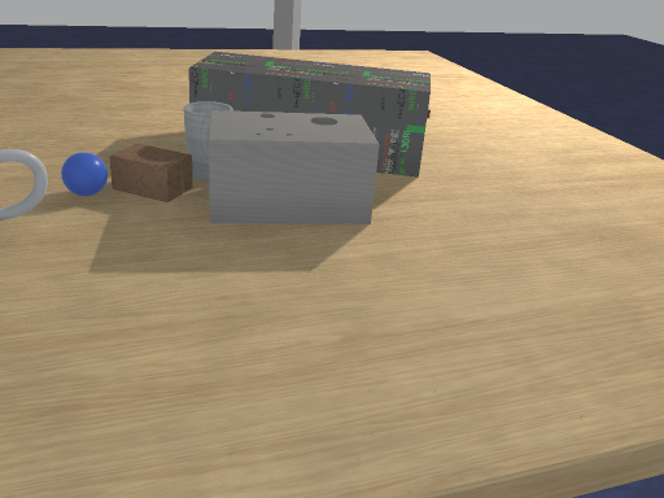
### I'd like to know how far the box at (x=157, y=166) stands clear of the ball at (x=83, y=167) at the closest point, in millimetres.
5 mm.

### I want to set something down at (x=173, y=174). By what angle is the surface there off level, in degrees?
90°.

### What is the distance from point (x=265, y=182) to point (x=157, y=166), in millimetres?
105 mm.

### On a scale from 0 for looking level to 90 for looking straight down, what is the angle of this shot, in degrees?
27°.

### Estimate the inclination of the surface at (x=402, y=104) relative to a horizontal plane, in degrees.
90°.

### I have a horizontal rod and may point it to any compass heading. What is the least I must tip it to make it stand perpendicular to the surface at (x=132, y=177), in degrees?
0°.

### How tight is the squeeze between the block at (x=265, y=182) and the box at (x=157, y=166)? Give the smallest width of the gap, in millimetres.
18 mm.

